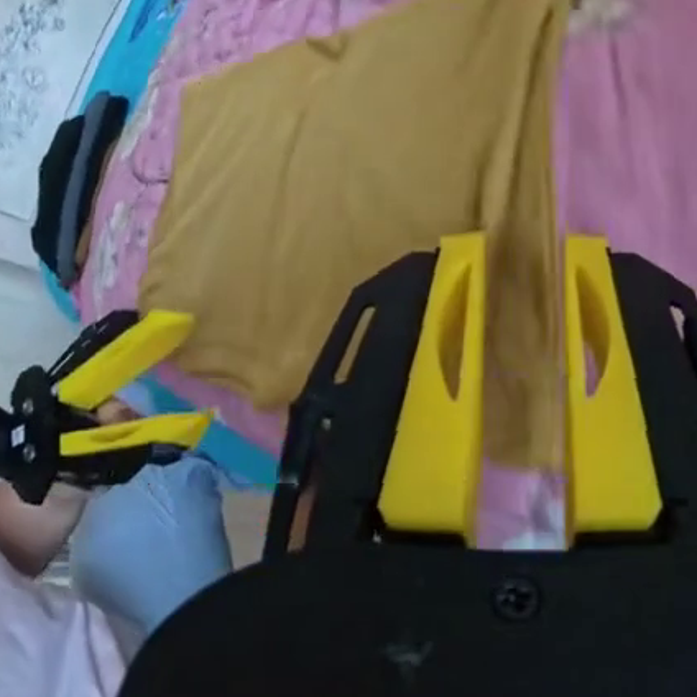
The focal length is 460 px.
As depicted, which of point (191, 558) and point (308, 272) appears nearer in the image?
point (308, 272)

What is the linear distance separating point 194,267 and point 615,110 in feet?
1.461

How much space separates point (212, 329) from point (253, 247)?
0.322 feet

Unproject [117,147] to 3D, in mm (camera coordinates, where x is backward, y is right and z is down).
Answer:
(-860, -493, -362)

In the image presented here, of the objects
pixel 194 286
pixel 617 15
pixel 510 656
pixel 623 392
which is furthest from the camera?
pixel 194 286

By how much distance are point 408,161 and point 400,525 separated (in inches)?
11.27

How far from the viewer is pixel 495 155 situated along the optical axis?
249 mm

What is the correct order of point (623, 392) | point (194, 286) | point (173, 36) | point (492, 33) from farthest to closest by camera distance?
point (173, 36), point (194, 286), point (492, 33), point (623, 392)

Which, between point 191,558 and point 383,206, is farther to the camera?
point 191,558

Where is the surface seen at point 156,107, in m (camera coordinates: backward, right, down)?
(-0.734, -0.361, -0.383)

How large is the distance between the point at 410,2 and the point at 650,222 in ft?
0.983

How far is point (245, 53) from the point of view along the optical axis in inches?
20.65

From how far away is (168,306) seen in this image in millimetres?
555

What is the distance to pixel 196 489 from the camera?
0.630 metres

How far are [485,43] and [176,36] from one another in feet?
2.526

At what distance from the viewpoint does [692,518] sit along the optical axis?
5.1 centimetres

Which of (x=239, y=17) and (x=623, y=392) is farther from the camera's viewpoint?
(x=239, y=17)

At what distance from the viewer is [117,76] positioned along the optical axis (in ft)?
3.472

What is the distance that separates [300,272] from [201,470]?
0.405 meters

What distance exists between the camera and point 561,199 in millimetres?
224

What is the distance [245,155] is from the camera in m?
0.464

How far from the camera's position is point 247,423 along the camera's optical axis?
45.0 centimetres

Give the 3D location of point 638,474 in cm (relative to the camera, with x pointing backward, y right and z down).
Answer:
(-5.9, 4.1, 2.1)
